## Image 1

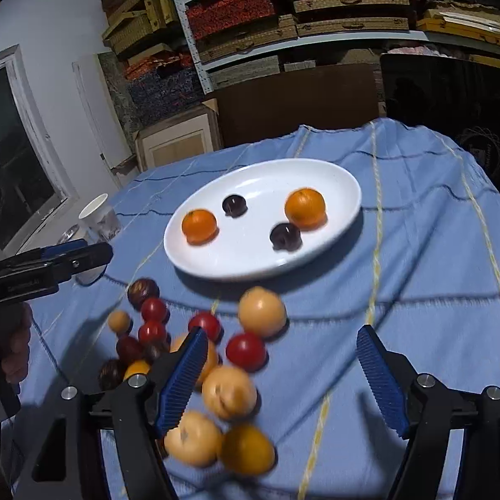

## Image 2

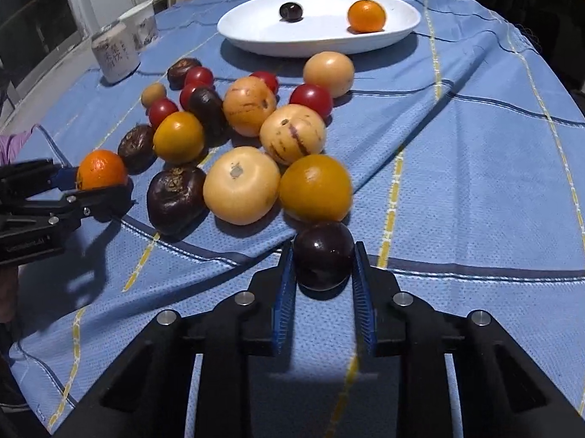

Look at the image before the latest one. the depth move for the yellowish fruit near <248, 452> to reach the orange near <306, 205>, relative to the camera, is farther
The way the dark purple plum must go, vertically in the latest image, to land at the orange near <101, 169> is up.
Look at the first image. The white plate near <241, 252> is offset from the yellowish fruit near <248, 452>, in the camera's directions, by 2.8 cm to the left, 12.8 cm up and 17.6 cm forward.
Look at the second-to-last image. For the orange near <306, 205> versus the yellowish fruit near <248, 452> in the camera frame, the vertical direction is up.
